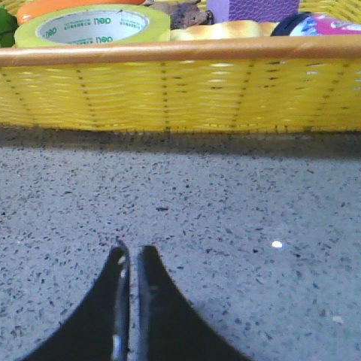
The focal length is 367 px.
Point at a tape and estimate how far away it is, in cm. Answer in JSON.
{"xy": [91, 24], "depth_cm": 30.5}
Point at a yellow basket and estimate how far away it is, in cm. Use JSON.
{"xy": [126, 86], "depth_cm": 20.3}
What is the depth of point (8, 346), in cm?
14.4
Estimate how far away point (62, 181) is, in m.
0.220
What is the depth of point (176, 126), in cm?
23.3
